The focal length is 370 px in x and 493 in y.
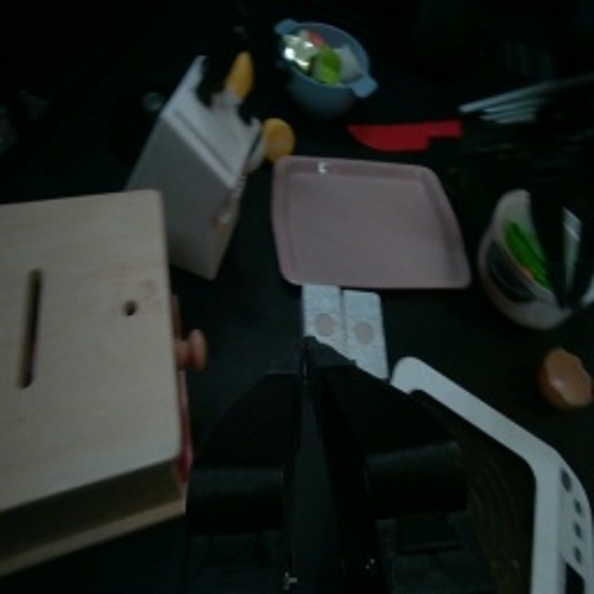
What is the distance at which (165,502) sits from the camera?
10.84 inches

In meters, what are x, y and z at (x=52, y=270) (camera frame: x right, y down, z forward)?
(-0.161, -0.014, 0.236)

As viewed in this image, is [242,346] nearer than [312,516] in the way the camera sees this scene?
No

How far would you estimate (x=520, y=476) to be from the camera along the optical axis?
30.6 cm

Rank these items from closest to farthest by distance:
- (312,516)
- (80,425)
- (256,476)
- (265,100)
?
1. (256,476)
2. (80,425)
3. (312,516)
4. (265,100)

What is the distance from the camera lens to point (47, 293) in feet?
0.749

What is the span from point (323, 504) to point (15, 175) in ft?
1.507

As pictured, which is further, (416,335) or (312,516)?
(416,335)

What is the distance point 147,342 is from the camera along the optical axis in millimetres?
225

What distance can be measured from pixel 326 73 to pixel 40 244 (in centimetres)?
46.1

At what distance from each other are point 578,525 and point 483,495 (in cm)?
8.6

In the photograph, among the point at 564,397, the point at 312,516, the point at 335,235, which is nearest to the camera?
the point at 312,516

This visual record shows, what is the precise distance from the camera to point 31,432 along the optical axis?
193mm

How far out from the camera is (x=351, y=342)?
362mm

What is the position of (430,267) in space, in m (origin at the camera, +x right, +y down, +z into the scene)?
(0.166, -0.030, 0.458)

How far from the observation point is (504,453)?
12.34 inches

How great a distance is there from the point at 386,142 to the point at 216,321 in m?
0.364

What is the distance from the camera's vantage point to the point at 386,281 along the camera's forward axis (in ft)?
1.414

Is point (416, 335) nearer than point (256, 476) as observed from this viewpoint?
No

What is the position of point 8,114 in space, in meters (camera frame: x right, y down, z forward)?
(-0.347, -0.166, 0.431)

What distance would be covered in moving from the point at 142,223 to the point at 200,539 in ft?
0.753

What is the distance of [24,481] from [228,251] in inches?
10.62

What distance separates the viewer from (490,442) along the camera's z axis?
0.316 meters
